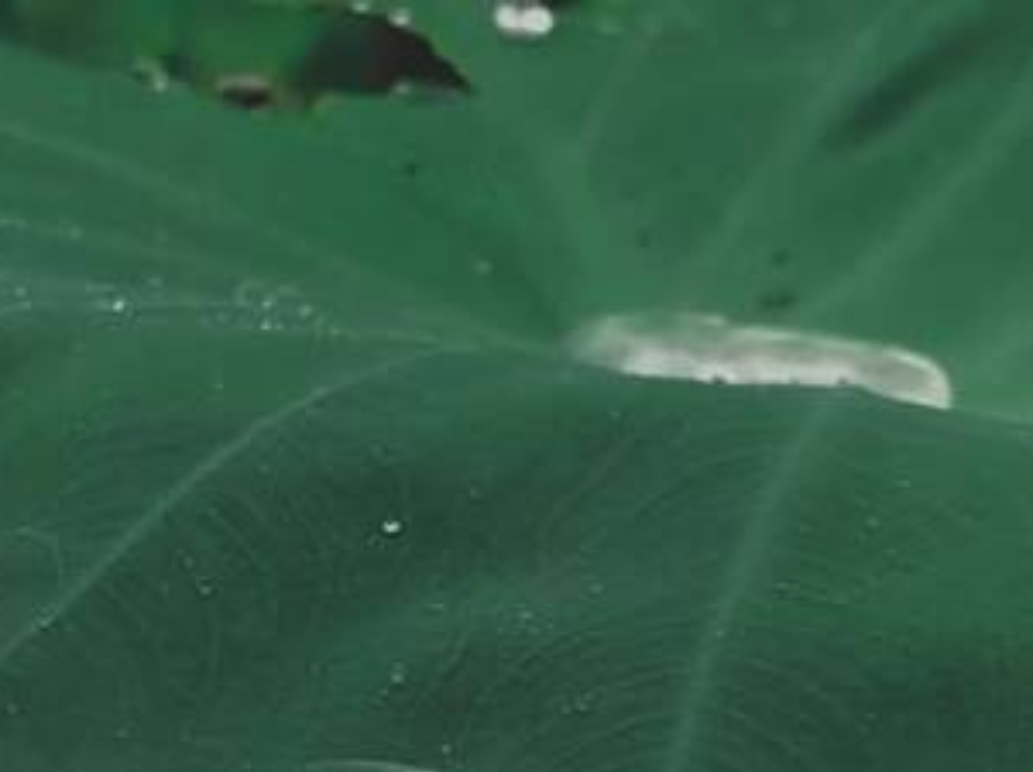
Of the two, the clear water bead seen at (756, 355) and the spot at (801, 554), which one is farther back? That's the clear water bead seen at (756, 355).
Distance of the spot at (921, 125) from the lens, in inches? Maybe 17 in.
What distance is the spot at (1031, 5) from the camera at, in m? Maybe 0.44 m.
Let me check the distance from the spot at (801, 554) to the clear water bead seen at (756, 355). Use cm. I get 7 cm.
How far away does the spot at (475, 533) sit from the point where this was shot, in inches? Depth: 14 in.
